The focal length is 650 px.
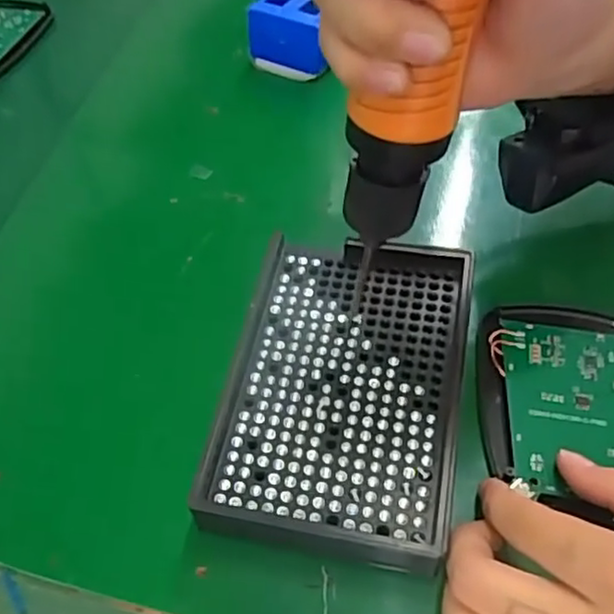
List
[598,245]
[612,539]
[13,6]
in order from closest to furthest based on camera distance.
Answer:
[612,539] < [598,245] < [13,6]

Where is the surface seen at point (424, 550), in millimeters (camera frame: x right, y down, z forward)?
(38, 80, 209)

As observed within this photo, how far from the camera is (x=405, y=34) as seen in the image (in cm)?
17.7

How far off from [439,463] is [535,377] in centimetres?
6.0

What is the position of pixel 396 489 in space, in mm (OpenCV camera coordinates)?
(32, 67, 232)

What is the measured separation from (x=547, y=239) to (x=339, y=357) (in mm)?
141

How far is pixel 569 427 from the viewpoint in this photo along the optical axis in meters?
0.254

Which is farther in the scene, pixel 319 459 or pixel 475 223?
pixel 475 223

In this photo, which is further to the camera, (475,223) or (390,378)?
(475,223)

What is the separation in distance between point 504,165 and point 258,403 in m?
0.148

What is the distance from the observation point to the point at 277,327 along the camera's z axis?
0.280m

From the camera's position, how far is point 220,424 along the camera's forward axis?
25.1cm

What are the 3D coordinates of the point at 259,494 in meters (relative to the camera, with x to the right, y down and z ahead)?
(-0.017, 0.070, 0.234)

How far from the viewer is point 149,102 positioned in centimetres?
40.6

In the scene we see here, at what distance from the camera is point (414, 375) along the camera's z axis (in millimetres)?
262

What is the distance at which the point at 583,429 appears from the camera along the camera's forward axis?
0.253 metres

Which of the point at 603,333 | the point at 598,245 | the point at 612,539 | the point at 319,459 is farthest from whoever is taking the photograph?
the point at 598,245

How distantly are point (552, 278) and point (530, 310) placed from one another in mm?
56

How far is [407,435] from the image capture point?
0.246 metres

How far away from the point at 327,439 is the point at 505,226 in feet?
0.527

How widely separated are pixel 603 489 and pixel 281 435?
11.5 centimetres

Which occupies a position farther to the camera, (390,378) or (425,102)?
(390,378)

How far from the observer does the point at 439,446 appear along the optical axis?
0.242 meters
